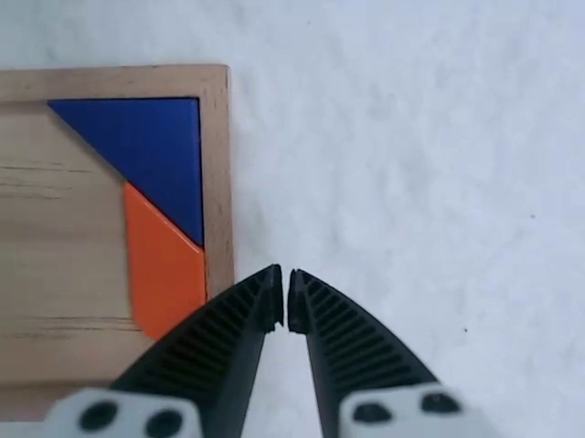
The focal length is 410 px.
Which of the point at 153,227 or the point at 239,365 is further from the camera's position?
the point at 153,227

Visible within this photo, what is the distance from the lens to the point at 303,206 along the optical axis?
0.145 m

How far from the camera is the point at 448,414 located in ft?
0.241

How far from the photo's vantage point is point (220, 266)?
14.5 centimetres

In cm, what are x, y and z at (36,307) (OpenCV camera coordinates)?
(-9.6, 3.2, 14.9)

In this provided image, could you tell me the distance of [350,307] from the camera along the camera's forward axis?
4.28 inches

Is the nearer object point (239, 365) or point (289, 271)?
point (239, 365)

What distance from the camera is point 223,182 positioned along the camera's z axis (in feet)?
0.454

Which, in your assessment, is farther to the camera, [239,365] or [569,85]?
[569,85]

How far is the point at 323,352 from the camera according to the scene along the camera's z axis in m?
0.093

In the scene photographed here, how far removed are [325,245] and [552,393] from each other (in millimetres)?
104

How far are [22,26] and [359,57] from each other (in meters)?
0.113

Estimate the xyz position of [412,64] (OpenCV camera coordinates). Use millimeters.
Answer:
(37, -52, 139)

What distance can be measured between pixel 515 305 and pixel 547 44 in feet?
0.300

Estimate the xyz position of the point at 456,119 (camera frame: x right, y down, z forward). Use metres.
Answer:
(0.052, -0.034, 0.142)

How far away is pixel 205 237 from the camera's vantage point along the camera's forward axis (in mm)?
143

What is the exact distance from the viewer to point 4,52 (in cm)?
13.7

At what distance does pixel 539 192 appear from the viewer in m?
0.145

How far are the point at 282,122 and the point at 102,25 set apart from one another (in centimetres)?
6.7

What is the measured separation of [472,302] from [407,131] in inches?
2.62
